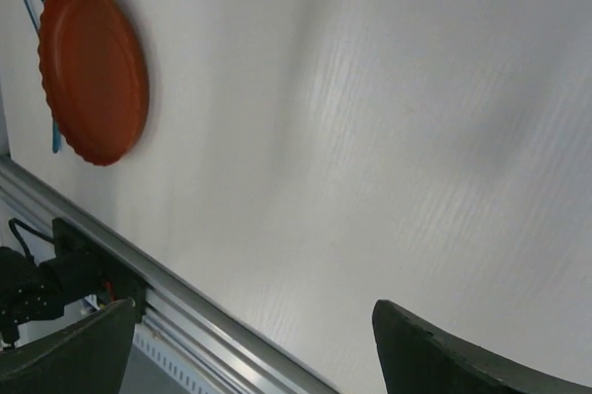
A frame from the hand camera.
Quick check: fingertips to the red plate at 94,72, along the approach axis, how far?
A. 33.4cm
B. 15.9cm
A. 33.4cm
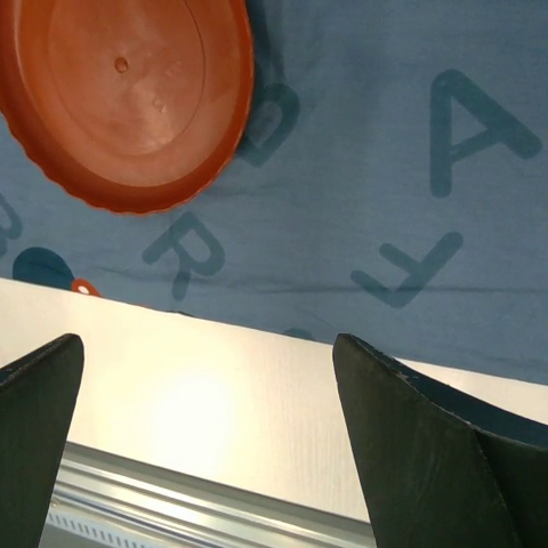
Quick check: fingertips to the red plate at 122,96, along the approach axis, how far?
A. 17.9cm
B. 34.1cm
A. 17.9cm
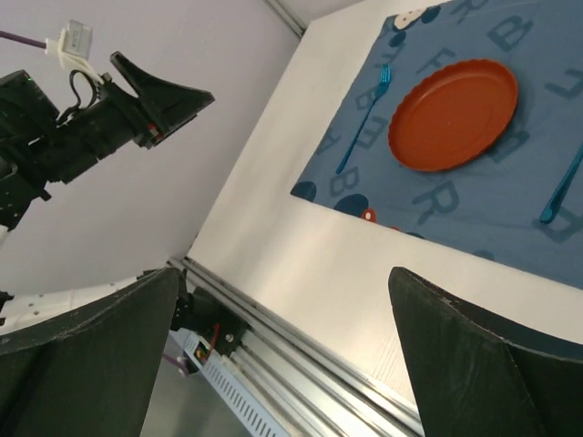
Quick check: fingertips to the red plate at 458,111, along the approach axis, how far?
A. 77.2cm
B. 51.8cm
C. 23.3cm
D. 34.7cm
D. 34.7cm
